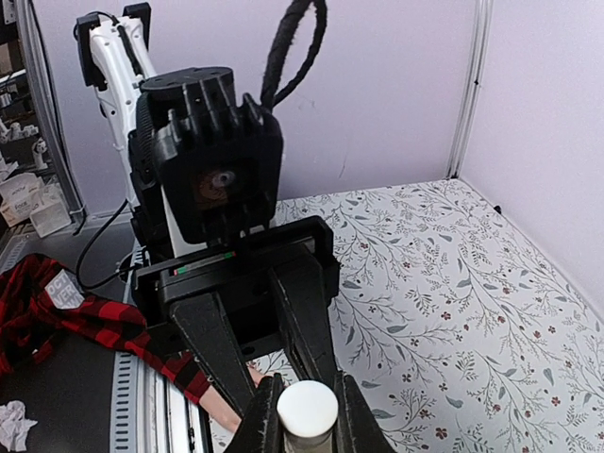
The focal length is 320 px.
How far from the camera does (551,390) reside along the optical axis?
339 mm

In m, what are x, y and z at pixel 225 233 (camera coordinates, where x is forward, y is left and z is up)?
(0.108, 0.027, -0.003)

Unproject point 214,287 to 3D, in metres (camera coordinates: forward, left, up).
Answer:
(0.126, 0.036, -0.026)

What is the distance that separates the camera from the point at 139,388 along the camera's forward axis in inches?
14.27

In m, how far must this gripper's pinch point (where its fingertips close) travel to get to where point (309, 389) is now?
0.02

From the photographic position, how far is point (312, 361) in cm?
11.2

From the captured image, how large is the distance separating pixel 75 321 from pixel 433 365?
541 mm

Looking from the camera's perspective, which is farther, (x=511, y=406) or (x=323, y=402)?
(x=511, y=406)

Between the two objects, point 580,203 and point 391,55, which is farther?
point 391,55

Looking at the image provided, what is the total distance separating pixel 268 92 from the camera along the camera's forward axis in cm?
10.7

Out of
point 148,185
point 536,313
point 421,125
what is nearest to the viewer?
point 148,185

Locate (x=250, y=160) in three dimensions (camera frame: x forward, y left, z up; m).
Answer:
(0.086, 0.014, 0.017)

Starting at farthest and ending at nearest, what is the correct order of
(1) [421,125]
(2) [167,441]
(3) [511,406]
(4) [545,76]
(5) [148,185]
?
(1) [421,125]
(4) [545,76]
(3) [511,406]
(2) [167,441]
(5) [148,185]

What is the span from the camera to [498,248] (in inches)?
23.58

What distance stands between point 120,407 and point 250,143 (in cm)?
43.6

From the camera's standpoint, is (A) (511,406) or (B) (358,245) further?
(B) (358,245)

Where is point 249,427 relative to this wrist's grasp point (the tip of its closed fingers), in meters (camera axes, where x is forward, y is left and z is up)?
(-0.028, 0.014, 0.004)

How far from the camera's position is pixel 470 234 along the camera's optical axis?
637 millimetres

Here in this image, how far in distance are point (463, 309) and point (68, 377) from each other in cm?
63.8

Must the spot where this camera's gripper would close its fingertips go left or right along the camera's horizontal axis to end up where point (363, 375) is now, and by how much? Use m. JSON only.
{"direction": "right", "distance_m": 0.080}

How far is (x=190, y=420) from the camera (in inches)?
13.22

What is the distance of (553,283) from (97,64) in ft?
2.75

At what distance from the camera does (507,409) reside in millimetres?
332

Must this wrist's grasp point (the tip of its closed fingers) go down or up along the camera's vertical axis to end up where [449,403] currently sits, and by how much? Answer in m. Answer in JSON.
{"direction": "down", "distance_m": 0.186}

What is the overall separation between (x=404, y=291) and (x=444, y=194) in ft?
1.20

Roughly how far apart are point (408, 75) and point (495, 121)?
256 millimetres

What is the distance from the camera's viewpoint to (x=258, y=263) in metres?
0.14
